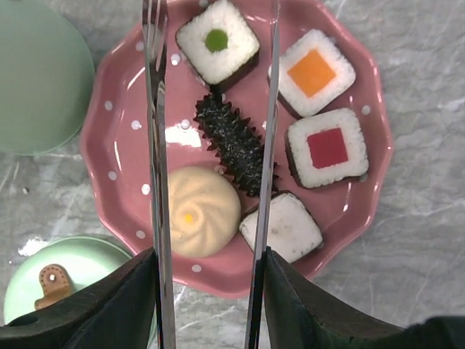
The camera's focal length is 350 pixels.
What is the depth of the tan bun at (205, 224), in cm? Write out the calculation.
Physical span ≈ 5.5 cm
Opposite edges: (205, 168), (205, 257)
Span in pixels = 257 - 168 = 89 px
Distance from the camera = focal length × physical span / span in pixels = 350 × 5.5 / 89 = 21.6 cm
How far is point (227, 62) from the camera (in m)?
0.209
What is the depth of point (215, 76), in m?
0.210
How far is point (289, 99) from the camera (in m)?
0.210
